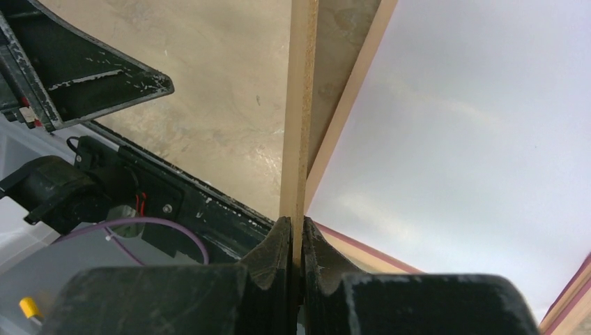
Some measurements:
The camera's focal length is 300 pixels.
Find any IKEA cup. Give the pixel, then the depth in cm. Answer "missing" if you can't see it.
missing
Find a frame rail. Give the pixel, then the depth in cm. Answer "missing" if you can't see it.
(348, 105), 35.6 cm
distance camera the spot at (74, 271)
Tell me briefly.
Roughly 55.7 cm from the viewpoint.
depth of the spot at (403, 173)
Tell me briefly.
35.7 cm from the camera.
